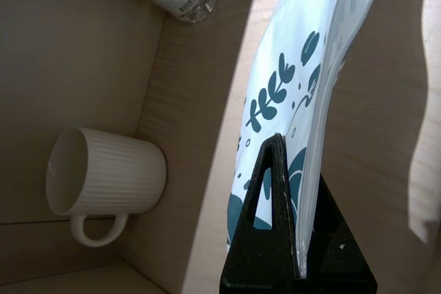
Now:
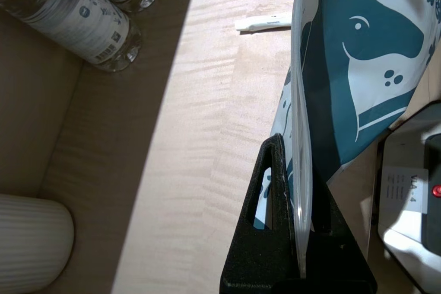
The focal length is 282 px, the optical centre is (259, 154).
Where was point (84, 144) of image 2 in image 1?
[170, 92]
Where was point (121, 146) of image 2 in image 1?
[202, 94]
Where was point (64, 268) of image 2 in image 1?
[160, 197]
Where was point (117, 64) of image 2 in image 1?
[197, 15]
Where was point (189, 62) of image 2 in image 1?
[266, 10]
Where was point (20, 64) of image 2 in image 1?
[117, 19]
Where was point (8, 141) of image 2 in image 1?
[112, 89]
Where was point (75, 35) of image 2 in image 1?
out of view
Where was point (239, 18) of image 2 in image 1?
out of view
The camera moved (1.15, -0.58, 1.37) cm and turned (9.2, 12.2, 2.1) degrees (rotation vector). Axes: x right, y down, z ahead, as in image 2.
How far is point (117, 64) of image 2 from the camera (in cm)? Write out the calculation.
In image 1: (197, 15)
Lens distortion: small
With the camera's turn undone = (197, 15) rotated by (-9.2, -12.2, -2.1) degrees = (132, 63)
Parallax in x = 132 - 117 = 15 px
Pixels from centre = 132 - 259 = -127 px
Depth = (focal length * move right - pixels from centre * move ahead) / parallax = (282 * 1.15 - (-127) * 1.37) / 15 = (324.3 - (-173.99)) / 15 = 498.29 / 15 = 33.2 cm
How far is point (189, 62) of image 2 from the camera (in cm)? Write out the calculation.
In image 1: (266, 10)
Lens distortion: small
With the camera's turn undone = (266, 10) rotated by (-9.2, -12.2, -2.1) degrees = (202, 62)
Parallax in x = 202 - 189 = 13 px
Pixels from centre = 202 - 259 = -57 px
Depth = (focal length * move right - pixels from centre * move ahead) / parallax = (282 * 1.15 - (-57) * 1.37) / 13 = (324.3 - (-78.09)) / 13 = 402.39 / 13 = 31.0 cm
